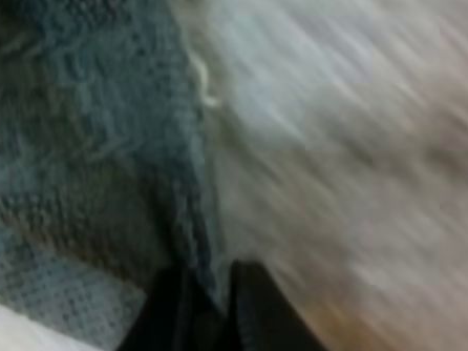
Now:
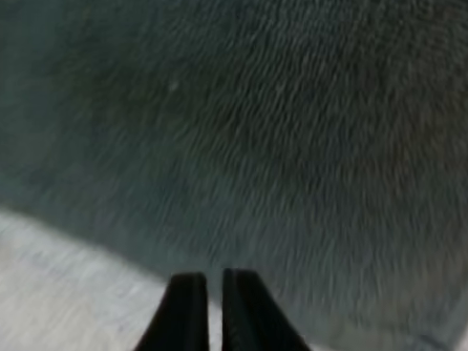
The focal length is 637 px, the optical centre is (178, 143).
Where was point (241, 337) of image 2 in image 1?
on the gripper
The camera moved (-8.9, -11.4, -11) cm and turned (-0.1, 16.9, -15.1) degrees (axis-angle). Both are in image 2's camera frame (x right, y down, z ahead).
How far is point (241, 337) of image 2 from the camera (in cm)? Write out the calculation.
Same point in image 1: it moves with the camera, so can't triangulate
Estimated depth ~ 9.9 cm
